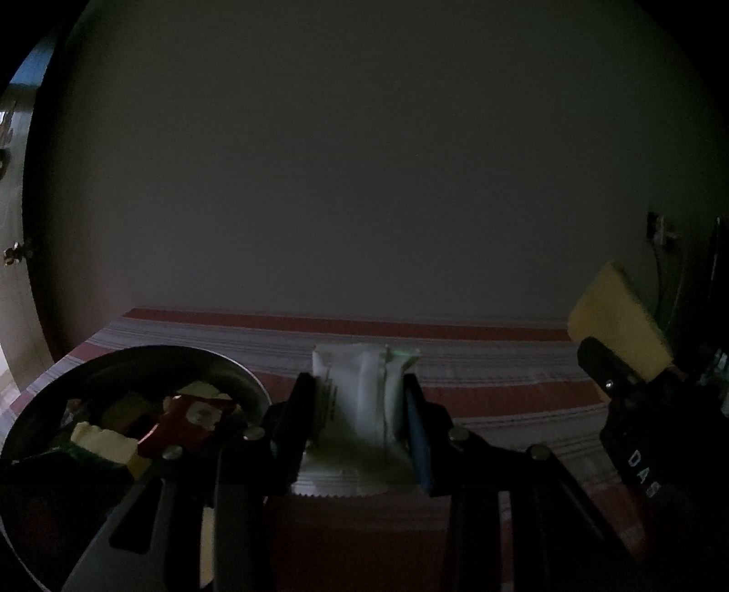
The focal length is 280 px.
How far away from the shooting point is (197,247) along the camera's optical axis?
1.429 feet

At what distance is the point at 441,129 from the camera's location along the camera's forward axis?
0.35 metres

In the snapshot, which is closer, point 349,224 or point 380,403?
point 380,403

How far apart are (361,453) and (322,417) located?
20 mm

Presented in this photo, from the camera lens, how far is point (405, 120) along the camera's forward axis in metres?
0.34

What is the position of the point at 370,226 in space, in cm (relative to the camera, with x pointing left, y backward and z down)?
(-1.5, -42.0, -12.2)

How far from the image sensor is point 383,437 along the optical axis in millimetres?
93

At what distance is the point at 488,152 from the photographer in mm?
359

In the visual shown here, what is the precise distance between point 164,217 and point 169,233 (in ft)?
0.11

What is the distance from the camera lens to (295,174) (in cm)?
38.8

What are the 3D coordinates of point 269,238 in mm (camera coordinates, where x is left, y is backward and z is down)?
(148, -429, -110)

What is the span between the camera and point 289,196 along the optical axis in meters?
0.40

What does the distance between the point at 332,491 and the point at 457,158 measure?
1.435 feet

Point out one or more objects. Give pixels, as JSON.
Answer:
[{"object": "bowl", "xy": [246, 378]}]

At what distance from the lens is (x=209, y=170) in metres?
0.38

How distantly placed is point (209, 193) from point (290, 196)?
14.8 cm

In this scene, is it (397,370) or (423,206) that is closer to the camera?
(397,370)
